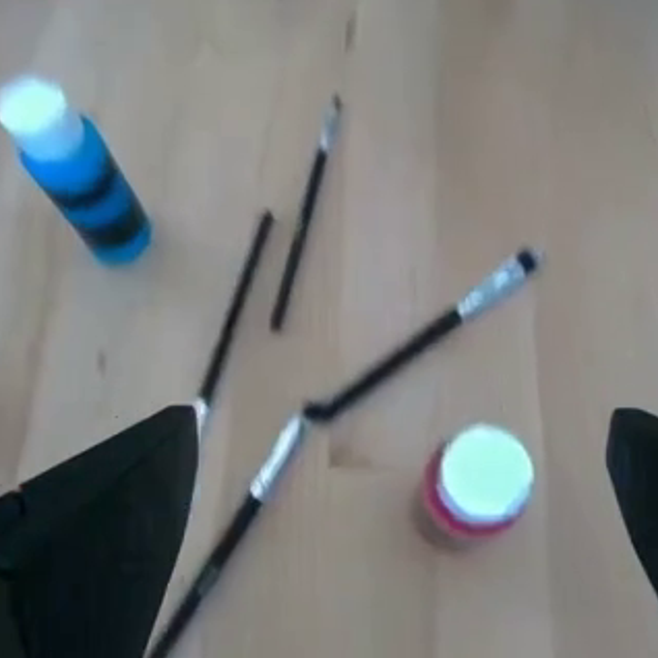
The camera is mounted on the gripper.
the blue bottle at (x=67, y=160) depth ... 26.9 centimeters
grip width for the blue bottle at (x=67, y=160) ... 3.2 centimeters
